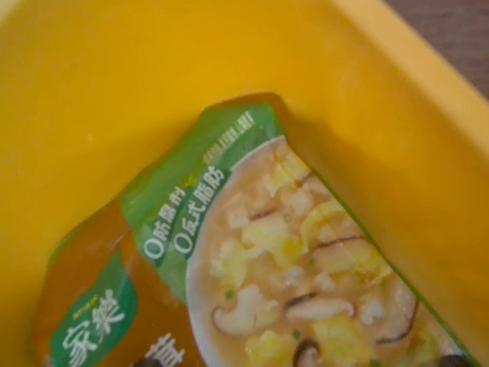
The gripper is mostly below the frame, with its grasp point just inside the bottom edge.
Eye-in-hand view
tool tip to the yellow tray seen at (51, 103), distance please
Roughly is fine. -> 10 cm from the fingertips.
